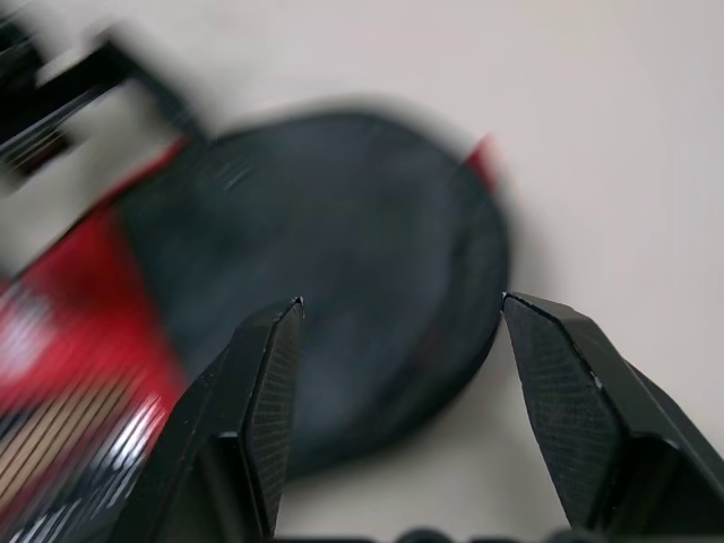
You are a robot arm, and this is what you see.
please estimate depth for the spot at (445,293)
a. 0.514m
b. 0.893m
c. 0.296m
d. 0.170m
d. 0.170m
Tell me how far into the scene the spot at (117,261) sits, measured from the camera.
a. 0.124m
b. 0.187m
b. 0.187m
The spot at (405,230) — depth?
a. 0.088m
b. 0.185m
b. 0.185m
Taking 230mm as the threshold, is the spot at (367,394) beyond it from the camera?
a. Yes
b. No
b. No
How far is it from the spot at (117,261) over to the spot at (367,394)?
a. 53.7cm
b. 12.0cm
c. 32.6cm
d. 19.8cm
b. 12.0cm
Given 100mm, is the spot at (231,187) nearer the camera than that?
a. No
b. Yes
a. No
